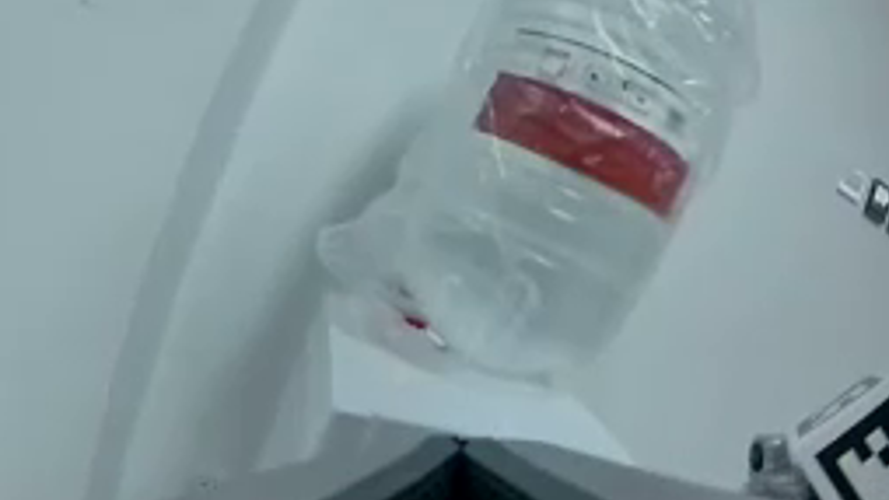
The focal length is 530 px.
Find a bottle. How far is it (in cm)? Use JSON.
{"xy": [565, 183], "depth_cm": 44.1}
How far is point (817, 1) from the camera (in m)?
1.04
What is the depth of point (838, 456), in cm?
20.7
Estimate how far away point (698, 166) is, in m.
0.49
